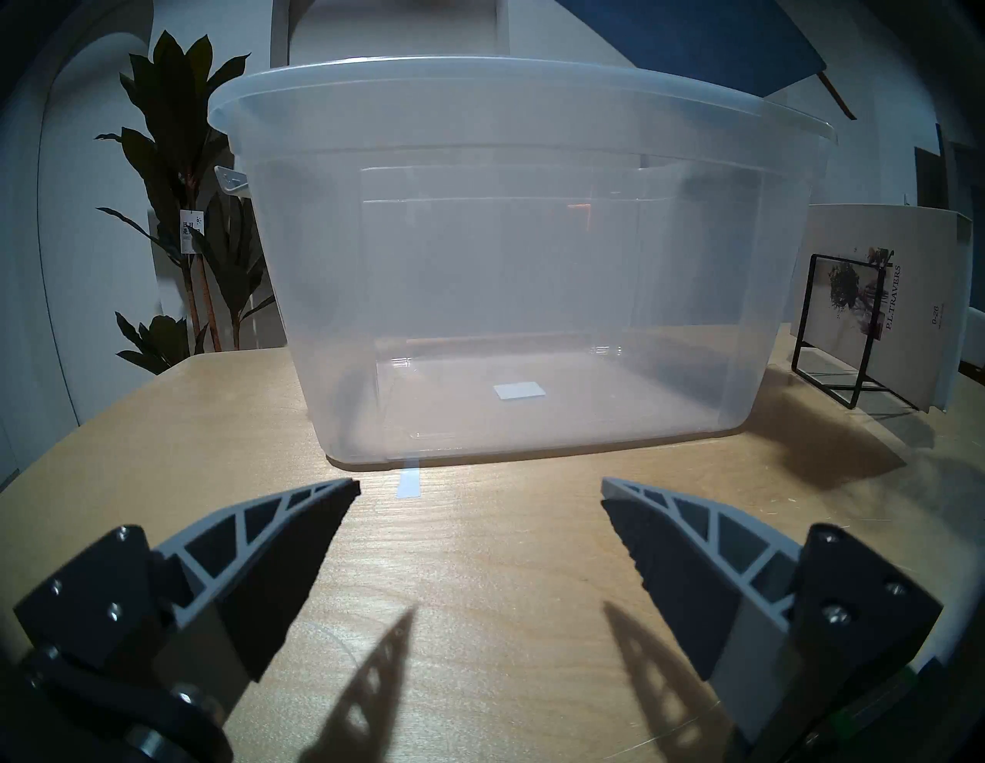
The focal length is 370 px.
Any idea how wide the box is?
Answer:
233 mm
